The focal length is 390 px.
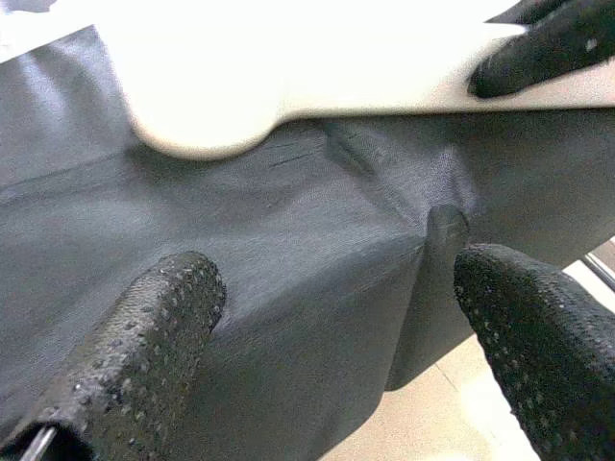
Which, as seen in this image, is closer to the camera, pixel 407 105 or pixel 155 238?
pixel 155 238

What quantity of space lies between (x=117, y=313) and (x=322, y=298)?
6.8 cm

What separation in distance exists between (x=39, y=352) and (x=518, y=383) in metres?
0.107

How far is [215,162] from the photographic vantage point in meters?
0.141

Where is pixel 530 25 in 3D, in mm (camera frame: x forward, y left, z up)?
(158, -91, 81)

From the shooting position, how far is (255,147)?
0.150 metres

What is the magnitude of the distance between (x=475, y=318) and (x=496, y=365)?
1.3 cm

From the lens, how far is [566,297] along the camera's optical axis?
2.64 inches

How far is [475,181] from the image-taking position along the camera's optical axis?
158 mm

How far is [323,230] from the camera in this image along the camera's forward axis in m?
0.132

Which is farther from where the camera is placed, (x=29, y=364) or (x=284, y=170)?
(x=284, y=170)

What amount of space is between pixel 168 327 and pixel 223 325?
0.038m

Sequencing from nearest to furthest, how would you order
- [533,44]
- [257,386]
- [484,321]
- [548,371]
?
1. [548,371]
2. [484,321]
3. [257,386]
4. [533,44]

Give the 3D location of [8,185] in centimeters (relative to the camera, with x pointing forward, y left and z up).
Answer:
(12.3, 9.6, 1.2)

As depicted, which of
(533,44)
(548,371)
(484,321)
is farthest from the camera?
(533,44)

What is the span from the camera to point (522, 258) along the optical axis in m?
0.083

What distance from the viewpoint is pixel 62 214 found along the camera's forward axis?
0.119 meters

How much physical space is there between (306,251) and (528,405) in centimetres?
7.4

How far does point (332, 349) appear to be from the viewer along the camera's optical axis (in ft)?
0.436

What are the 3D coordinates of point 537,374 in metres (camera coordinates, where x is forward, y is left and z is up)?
(0.067, -0.040, -0.027)

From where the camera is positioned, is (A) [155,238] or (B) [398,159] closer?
(A) [155,238]

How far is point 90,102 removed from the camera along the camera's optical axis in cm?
15.1

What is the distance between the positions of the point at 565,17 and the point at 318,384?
160 millimetres
